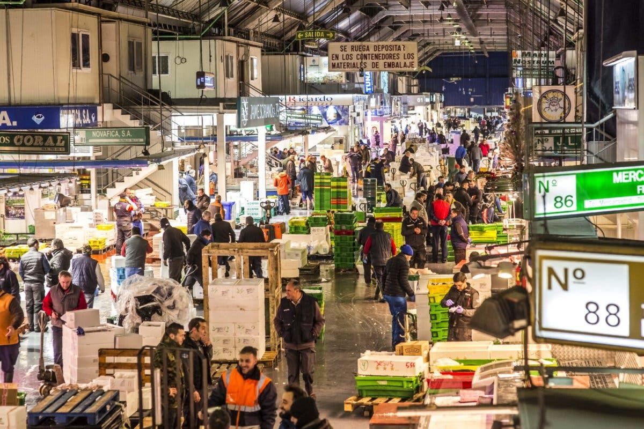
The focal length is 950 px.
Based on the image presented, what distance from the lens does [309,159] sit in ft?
89.7

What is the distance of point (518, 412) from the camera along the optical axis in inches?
167

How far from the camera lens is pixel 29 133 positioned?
1625 cm

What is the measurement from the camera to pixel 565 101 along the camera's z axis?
687 inches

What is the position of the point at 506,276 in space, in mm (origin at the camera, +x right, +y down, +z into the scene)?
(2148, 726, 11016)

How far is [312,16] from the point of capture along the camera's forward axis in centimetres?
3906

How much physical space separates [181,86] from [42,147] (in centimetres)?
1616

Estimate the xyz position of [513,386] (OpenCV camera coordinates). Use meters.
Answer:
(1.57, 1.41, 7.78)

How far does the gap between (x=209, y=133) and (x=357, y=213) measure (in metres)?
13.3

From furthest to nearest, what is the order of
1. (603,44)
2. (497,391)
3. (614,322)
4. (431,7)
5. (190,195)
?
(431,7)
(190,195)
(603,44)
(497,391)
(614,322)

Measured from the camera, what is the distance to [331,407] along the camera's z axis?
34.0 feet

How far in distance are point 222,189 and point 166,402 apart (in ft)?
58.7

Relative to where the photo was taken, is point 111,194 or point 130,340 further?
point 111,194

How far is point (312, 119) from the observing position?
32312mm

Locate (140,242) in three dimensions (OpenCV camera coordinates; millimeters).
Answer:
(-2919, 454, 15281)

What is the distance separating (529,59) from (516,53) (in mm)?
4307

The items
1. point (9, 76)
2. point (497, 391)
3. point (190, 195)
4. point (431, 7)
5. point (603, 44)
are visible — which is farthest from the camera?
point (431, 7)

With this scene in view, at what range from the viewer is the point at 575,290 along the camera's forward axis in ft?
14.7

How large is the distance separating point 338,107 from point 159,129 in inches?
662

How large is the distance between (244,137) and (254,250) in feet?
61.9

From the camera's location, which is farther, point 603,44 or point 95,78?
point 95,78

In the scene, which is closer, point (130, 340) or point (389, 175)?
point (130, 340)

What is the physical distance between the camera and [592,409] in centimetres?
425
